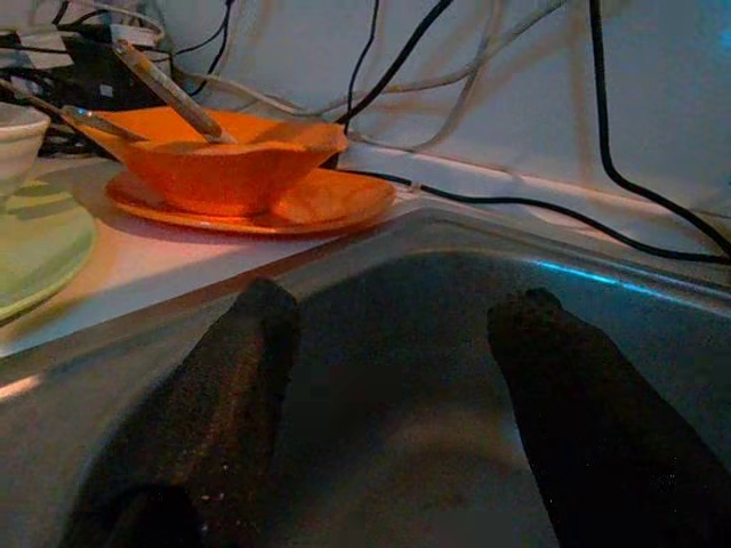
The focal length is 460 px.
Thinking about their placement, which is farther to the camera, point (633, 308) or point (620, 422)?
point (633, 308)

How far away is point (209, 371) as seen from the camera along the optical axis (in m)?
0.068

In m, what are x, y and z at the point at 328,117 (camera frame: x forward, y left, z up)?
(0.500, 0.041, 0.167)

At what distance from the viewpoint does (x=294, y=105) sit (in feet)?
1.761

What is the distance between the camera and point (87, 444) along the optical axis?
0.137m

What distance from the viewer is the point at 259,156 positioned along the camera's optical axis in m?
0.275

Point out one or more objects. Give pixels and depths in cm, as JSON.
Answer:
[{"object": "orange plate", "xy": [319, 200], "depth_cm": 36.9}, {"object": "orange bowl", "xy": [217, 155], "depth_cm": 26.6}]

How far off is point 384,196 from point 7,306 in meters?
0.269

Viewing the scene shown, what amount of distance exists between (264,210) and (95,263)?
0.421 ft

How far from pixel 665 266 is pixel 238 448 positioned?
38.1 cm

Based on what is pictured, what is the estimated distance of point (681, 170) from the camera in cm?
35.6

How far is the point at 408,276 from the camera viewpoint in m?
0.327

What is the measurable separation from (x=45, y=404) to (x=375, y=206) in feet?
0.858

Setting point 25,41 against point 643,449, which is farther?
point 25,41

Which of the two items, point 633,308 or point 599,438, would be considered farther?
point 633,308

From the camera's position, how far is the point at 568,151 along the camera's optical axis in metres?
0.406

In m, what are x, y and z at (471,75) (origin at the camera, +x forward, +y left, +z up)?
(0.419, -0.096, 0.178)

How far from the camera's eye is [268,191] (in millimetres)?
324
